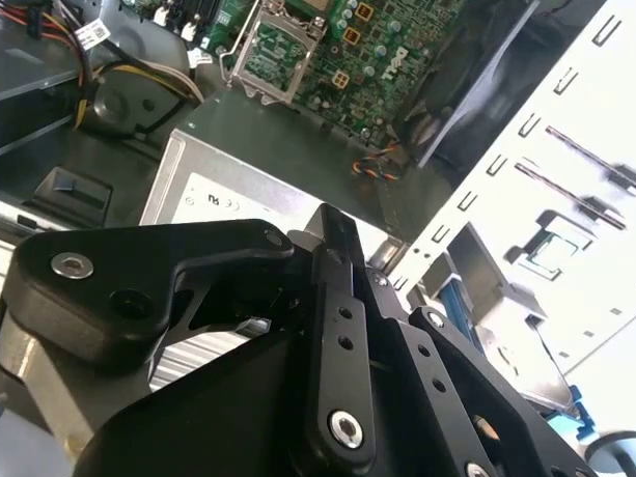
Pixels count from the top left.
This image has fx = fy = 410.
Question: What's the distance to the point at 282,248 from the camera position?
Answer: 4.4 in

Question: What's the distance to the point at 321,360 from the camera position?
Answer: 2.9 in

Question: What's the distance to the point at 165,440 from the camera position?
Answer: 2.2 in

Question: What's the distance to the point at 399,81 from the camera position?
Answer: 12.9 in

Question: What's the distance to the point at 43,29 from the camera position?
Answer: 11.5 in

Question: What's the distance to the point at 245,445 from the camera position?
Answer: 2.4 in

